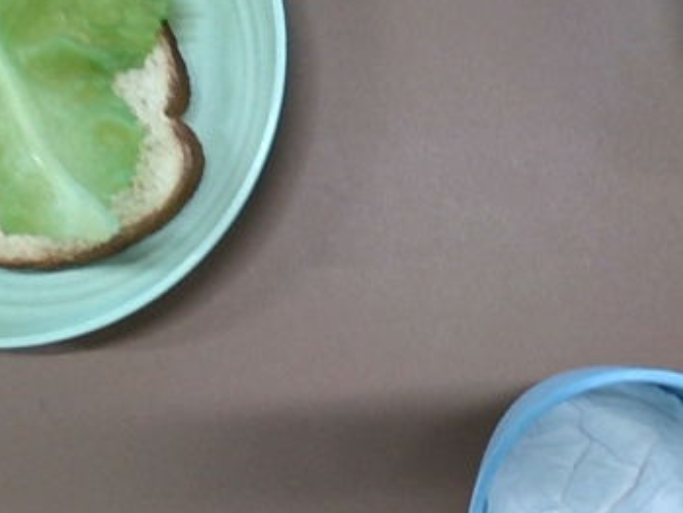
[request] How far is pixel <26, 108> from me, looking through this camera in centimetres? Tell me briefly.
[reply] The distance between the lens and pixel <26, 108> is 25.3 cm.
[request] Need to know the nearer one: the crumpled white wad or pixel <389, 264>. Answer in a sentence.
[reply] Between pixel <389, 264> and the crumpled white wad, the nearer to the camera turns out to be the crumpled white wad.
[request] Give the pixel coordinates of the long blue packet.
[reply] I'd need a view that shows the long blue packet, and this one doesn't.
[request] Tell me how far into the scene the green plate located at <244, 67> sits, measured from the camera. Report lengths in centimetres. Answer in a sentence.
[reply] The green plate located at <244, 67> has a depth from the camera of 28.2 cm.
[request] From where this photo was taken, how far away is pixel <71, 344> in centimetres? Tell me briefly.
[reply] The distance from the camera to pixel <71, 344> is 29.7 cm.
